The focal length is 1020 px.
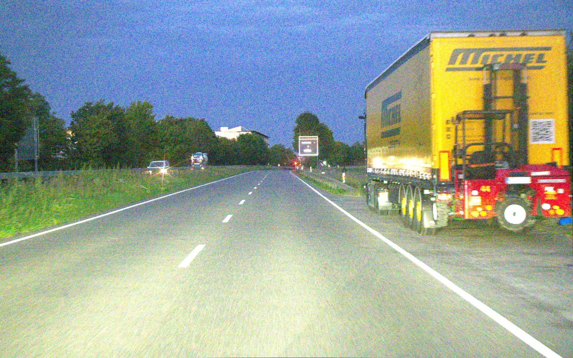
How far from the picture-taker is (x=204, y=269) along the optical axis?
14.4 m

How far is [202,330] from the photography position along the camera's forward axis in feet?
30.3

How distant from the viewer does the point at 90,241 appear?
62.3ft

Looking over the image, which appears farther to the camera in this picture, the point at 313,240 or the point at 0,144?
the point at 0,144

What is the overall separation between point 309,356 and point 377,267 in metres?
7.03

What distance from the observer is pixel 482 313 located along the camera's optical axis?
33.9 ft

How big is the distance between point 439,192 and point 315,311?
1043 centimetres

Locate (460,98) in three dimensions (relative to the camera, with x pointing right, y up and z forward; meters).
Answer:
(3.31, 1.45, 19.21)

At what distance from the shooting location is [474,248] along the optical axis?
18463 mm

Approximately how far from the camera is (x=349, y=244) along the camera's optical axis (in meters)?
19.2

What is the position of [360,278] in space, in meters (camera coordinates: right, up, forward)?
(1.00, -1.36, 13.56)

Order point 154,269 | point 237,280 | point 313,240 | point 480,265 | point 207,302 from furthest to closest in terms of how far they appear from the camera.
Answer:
point 313,240 > point 480,265 > point 154,269 > point 237,280 > point 207,302

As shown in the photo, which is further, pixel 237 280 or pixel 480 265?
pixel 480 265

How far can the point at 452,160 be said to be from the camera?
19.2 metres

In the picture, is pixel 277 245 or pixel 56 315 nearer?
pixel 56 315

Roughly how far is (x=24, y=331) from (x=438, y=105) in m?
11.8

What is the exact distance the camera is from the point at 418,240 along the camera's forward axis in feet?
65.9

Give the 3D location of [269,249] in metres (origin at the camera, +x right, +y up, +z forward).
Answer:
(-0.26, -1.29, 17.97)

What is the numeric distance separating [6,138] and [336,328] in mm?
68713

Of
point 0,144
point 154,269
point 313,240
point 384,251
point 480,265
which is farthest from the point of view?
point 0,144

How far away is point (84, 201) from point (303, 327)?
20402mm

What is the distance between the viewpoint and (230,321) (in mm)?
9685

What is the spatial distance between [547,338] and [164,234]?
1310 centimetres
